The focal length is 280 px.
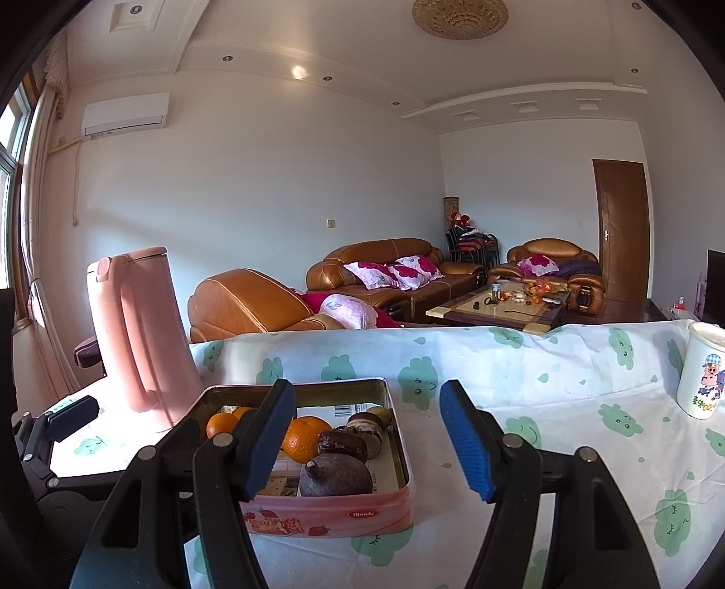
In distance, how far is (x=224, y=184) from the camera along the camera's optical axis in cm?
205.4

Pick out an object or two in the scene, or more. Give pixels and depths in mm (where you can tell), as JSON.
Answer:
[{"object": "white cartoon mug", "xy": [702, 369]}, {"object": "dark fruit", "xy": [335, 475], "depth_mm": 156}]

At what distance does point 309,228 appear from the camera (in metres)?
2.746

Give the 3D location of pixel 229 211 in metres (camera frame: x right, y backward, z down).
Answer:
(-1.201, -2.144, -0.885)

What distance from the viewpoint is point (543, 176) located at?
127.83 inches

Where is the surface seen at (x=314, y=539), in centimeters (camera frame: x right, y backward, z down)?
(-3.5, -14.3, 15.8)

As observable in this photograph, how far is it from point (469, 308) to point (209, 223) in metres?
2.163

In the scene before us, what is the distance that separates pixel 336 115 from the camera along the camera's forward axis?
2744 mm

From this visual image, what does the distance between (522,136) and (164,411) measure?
4.989 metres

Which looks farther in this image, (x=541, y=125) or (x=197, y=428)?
(x=541, y=125)

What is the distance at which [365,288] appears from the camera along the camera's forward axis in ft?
7.974

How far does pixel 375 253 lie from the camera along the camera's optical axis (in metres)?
3.006

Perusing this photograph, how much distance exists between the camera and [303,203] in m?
2.653

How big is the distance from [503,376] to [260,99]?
3.123 meters

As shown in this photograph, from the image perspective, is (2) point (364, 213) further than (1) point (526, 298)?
Yes

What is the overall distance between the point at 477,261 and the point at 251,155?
3.256m

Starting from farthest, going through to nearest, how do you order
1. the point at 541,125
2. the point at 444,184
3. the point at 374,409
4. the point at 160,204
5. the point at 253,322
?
the point at 444,184
the point at 541,125
the point at 160,204
the point at 253,322
the point at 374,409

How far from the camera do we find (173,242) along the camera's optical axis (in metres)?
1.836
